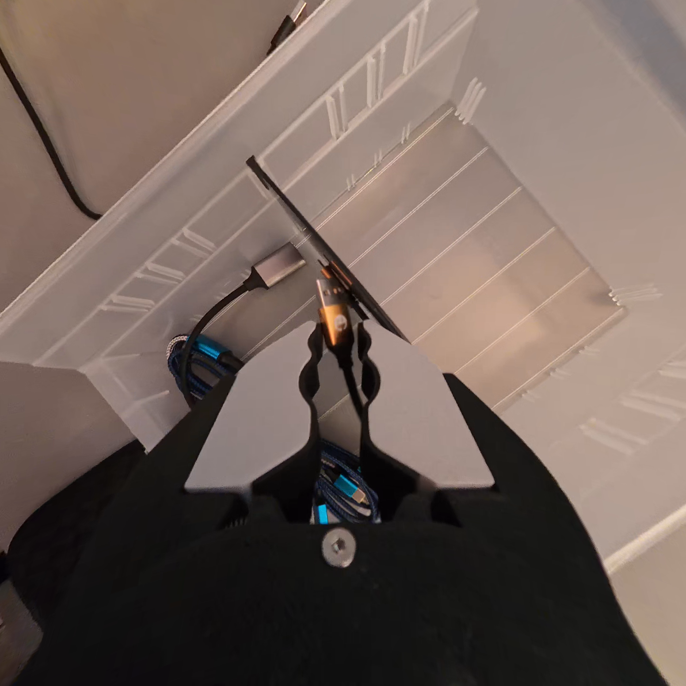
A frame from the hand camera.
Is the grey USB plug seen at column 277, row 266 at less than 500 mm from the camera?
Yep.
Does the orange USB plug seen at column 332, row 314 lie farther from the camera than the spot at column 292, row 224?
Nope.
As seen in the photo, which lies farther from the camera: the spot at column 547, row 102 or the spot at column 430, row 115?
The spot at column 430, row 115.
